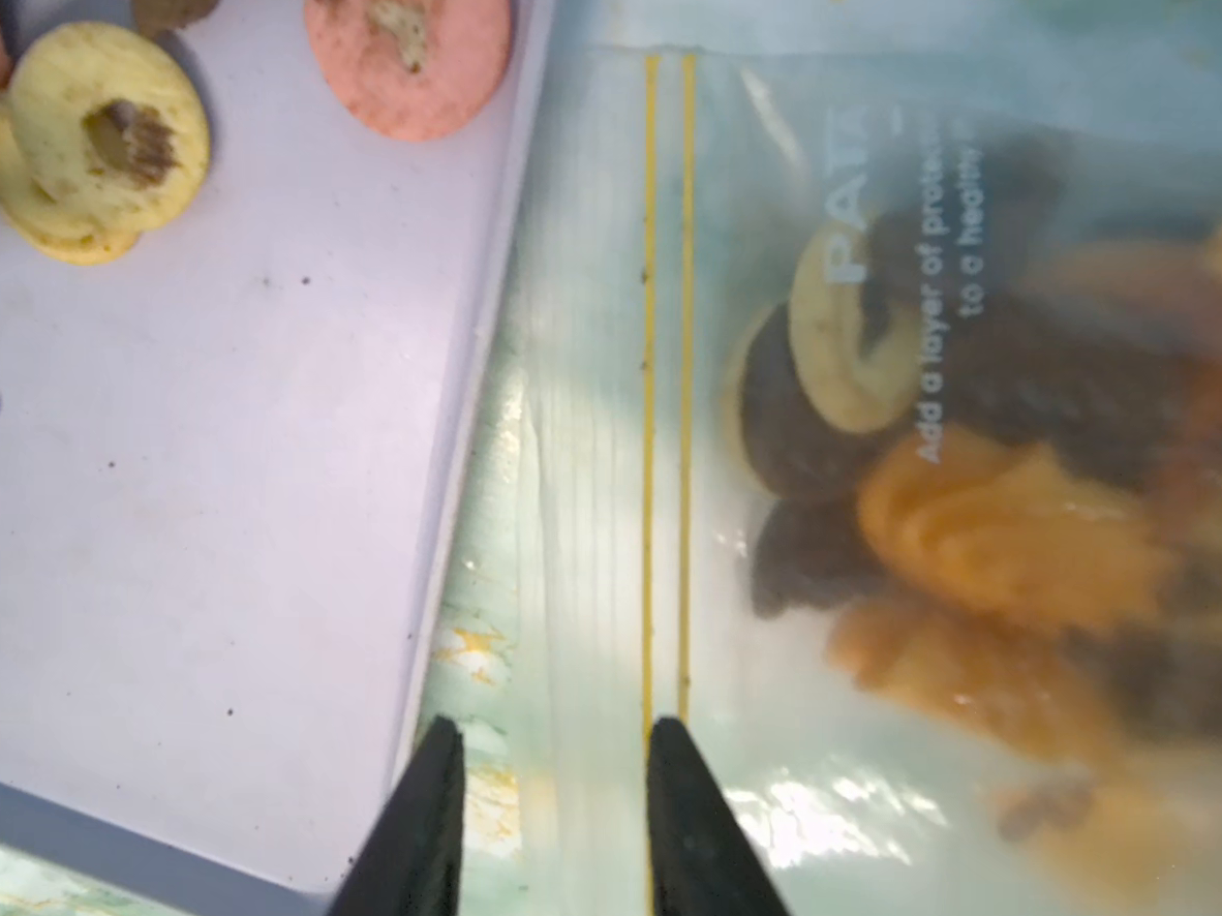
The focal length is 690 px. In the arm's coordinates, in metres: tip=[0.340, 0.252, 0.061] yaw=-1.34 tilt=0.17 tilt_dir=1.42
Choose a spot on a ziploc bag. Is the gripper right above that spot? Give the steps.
Ziploc bag: pixel (969, 539)
Going straight down, the gripper lands at: (578, 532)
Gap right in the picture: about 0.056 m
Gap up in the picture: about 0.026 m
Picture right, in the arm's axes = (cos(yaw), sin(yaw)) = (cos(-1.34), sin(-1.34)) = (0.229, -0.973)
Picture up, in the arm's axes = (-sin(yaw), cos(yaw)) = (0.973, 0.229)
Move = gap right * picture right + gap up * picture up = 0.056 * (0.229, -0.973) + 0.026 * (0.973, 0.229) = (0.038, -0.049) m
New position = tip + move = (0.340, 0.252) + (0.038, -0.049) = (0.378, 0.203) m
Distance to move = sqrt(0.038^2 + (-0.049)^2) = 0.062 m
Lined up (within 0.02 m)? 0.062 >= 0.02, so no
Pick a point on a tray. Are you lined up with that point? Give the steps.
Tray: pixel (94, 642)
Going straight down, the gripper lands at: (578, 532)
Gap right in the picture: about -0.126 m
Gap up in the picture: about -0.048 m
Picture right, in the arm's axes = (cos(yaw), sin(yaw)) = (cos(-1.34), sin(-1.34)) = (0.229, -0.973)
Picture up, in the arm's axes = (-sin(yaw), cos(yaw)) = (0.973, 0.229)
Move = gap right * picture right + gap up * picture up = -0.126 * (0.229, -0.973) + (-0.048) * (0.973, 0.229) = (-0.076, 0.112) m
New position = tip + move = (0.340, 0.252) + (-0.076, 0.112) = (0.264, 0.364) m
Distance to move = sqrt((-0.076)^2 + 0.112^2) = 0.135 m
Lined up (within 0.02 m)? 0.135 >= 0.02, so no
